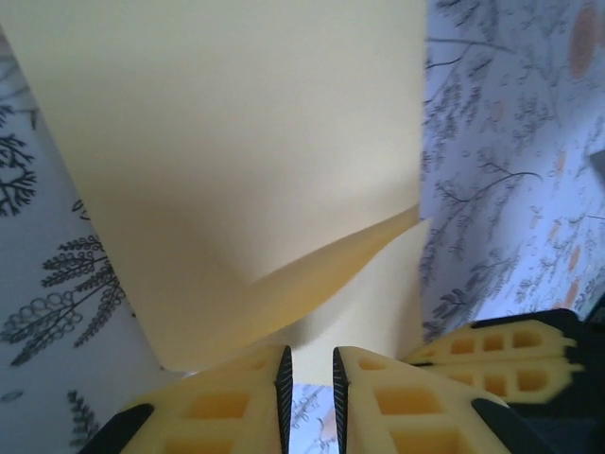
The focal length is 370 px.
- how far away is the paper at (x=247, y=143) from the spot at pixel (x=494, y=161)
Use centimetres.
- About 13.1 centimetres.
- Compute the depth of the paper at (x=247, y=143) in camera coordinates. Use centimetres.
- About 9.1 centimetres.
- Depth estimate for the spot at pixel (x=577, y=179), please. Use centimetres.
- About 24.9 centimetres.
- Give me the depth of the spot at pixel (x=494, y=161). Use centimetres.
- About 17.1 centimetres.
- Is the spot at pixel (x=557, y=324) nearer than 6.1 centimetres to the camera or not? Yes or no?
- No.
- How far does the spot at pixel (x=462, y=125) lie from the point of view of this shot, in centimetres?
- About 14.8 centimetres.
